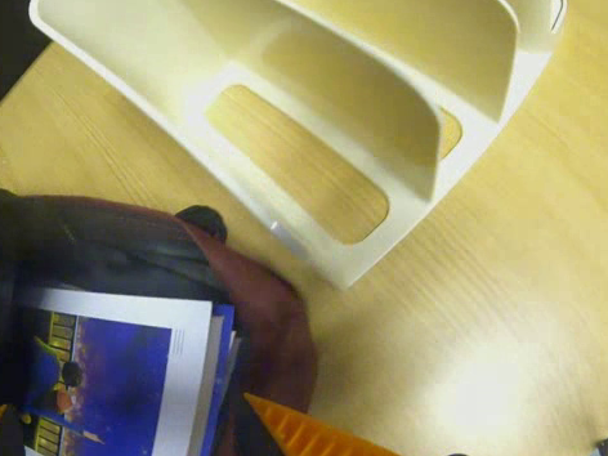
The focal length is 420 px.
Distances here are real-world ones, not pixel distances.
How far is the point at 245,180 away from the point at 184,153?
0.067 metres

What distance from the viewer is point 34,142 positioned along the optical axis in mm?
400

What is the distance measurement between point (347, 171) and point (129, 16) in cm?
19.7

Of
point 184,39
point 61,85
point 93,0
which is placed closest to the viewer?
point 93,0

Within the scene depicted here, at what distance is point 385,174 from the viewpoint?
297 mm

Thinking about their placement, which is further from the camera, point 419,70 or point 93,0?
point 419,70

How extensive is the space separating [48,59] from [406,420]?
607 millimetres

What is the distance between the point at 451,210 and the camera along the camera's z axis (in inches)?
11.55

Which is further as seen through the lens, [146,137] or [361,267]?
[146,137]

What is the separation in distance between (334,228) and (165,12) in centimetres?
21.4

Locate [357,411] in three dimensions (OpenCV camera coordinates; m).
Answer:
(0.052, 0.143, 0.275)

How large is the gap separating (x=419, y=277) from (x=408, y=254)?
0.019m

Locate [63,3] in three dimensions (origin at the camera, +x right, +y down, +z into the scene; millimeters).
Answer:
(-128, -164, 190)

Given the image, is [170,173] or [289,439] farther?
[170,173]

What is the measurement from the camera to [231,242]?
0.311 meters

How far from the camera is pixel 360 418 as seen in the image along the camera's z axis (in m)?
0.273

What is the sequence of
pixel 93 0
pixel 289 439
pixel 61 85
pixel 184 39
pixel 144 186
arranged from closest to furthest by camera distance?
pixel 289 439 → pixel 93 0 → pixel 184 39 → pixel 144 186 → pixel 61 85

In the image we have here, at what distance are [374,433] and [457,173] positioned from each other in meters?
0.214

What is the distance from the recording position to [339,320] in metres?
0.295

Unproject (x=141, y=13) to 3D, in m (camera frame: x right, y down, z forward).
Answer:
(-0.096, -0.174, 0.241)

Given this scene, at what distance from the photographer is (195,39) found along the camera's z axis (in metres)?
0.293

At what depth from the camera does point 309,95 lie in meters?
0.292

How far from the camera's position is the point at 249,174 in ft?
1.040
